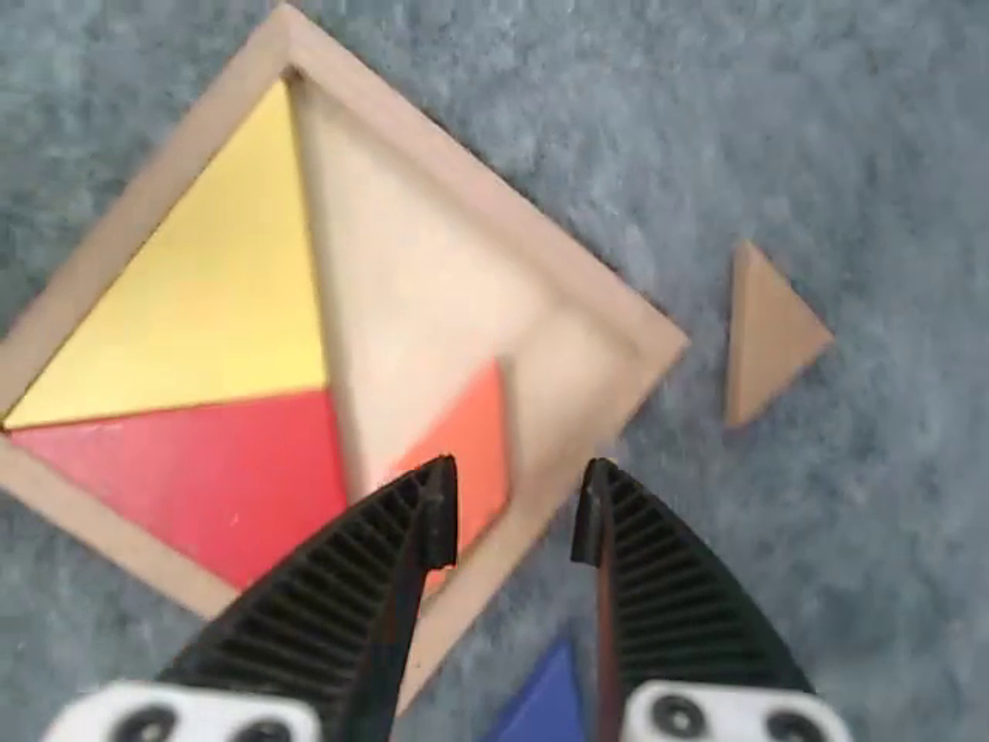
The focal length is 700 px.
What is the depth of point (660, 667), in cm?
8.2
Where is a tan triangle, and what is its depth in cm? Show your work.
Position in the image: (768, 331)
Edges: (730, 332), (832, 338)
Apparent span = √((832 - 730)² + (338 - 332)²) = 102 px
Physical span ≈ 2.5 cm
Distance from the camera = focal length · physical span / apparent span = 700 · 2.5 / 102 = 17.2 cm
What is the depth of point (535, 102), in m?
0.173
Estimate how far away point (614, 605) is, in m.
0.092
